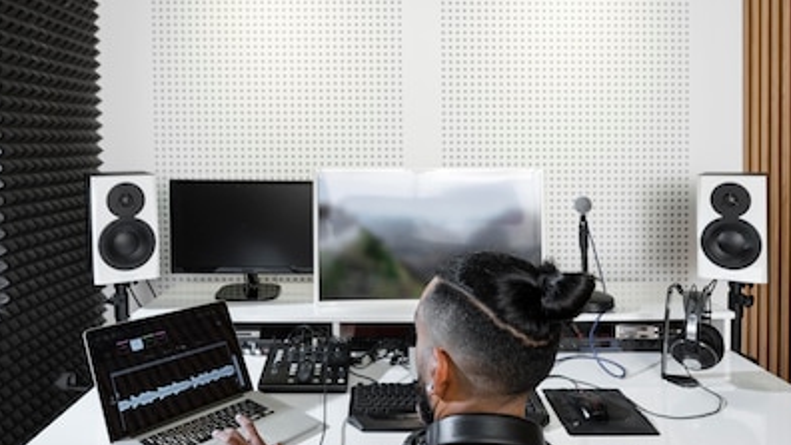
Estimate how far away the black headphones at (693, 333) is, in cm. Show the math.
Opposite edges: (693, 285), (693, 385)
Real size ≈ 28.9 cm
Size in the image = 385 - 285 = 100 px
Focal length ≈ 740 px
Depth = focal length · real size / size in the image = 740 · 28.9 / 100 = 213.9 cm
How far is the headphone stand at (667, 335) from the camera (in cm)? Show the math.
Opposite edges: (671, 283), (679, 385)
Real size ≈ 29.6 cm
Size in the image = √((679 - 671)² + (385 - 283)²) = 102 px
Depth = focal length · real size / size in the image = 740 · 29.6 / 102 = 214.7 cm
